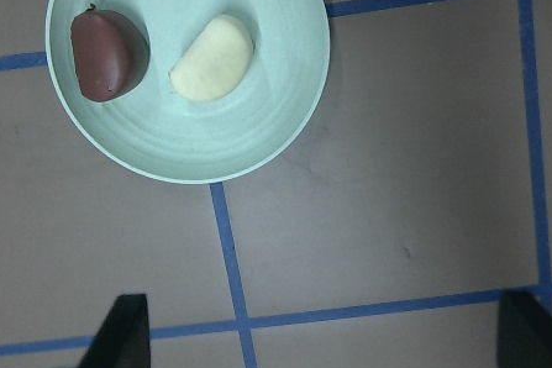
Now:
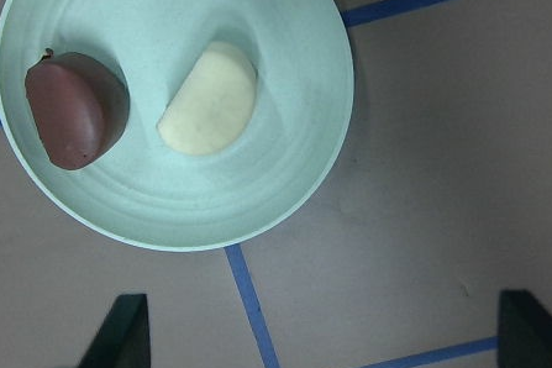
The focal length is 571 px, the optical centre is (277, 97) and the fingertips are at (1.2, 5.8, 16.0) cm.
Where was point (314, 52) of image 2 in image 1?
[301, 33]
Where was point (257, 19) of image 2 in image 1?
[259, 1]
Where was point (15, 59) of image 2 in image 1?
[64, 10]
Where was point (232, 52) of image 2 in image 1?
[236, 23]
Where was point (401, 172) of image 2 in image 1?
[364, 143]
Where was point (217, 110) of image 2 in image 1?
[218, 65]
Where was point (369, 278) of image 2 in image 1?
[329, 232]
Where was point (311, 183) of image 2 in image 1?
[286, 139]
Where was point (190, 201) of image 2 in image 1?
[187, 145]
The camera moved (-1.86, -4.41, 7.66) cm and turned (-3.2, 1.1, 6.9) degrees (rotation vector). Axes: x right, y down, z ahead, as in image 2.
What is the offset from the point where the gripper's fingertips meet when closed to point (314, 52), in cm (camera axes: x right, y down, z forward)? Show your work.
In image 1: (301, 33)
Lens distortion: small
Without the rotation = (301, 33) rotated by (3.2, -1.1, -6.9) degrees = (280, -1)
Parallax in y = -1 - 52 = -53 px
Pixels from centre = -1 - 97 = -98 px
Depth = (focal length * move down - pixels from centre * move ahead) / parallax = (571 * (-4.41) - (-98) * 7.66) / (-53) = (-2518.11 - (-750.68)) / (-53) = -1767.43 / (-53) = 33.3 cm
Right of the camera = (x - centre x) * depth / focal length = (314 - 277) * 33.3 / 571 = 2.2 cm
Down from the camera = (y - centre y) * depth / focal length = (52 - 97) * 33.3 / 571 = -2.6 cm
Offset = (right, down, depth) - fingertips = (2.2, -2.6, 33.3) - (1.2, 5.8, 16.0) = (1.0, -8.4, 17.3) cm
Would closing now pinch that exact spot? no
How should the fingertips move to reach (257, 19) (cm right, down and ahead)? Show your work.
In image 1: (259, 1)
Lens distortion: small
Without the rotation = (259, 1) rotated by (3.2, -1.1, -6.9) degrees = (234, -29)
Parallax in y = -29 - 19 = -48 px
Pixels from centre = -29 - 97 = -126 px
Depth = (focal length * move down - pixels from centre * move ahead) / parallax = (571 * (-4.41) - (-126) * 7.66) / (-48) = (-2518.11 - (-965.16)) / (-48) = -1552.95 / (-48) = 32.4 cm
Right of the camera = (x - centre x) * depth / focal length = (257 - 277) * 32.4 / 571 = -1.1 cm
Down from the camera = (y - centre y) * depth / focal length = (19 - 97) * 32.4 / 571 = -4.4 cm
Offset = (right, down, depth) - fingertips = (-1.1, -4.4, 32.4) - (1.2, 5.8, 16.0) = (-2.3, -10.2, 16.4) cm
Would closing now pinch that exact spot? no
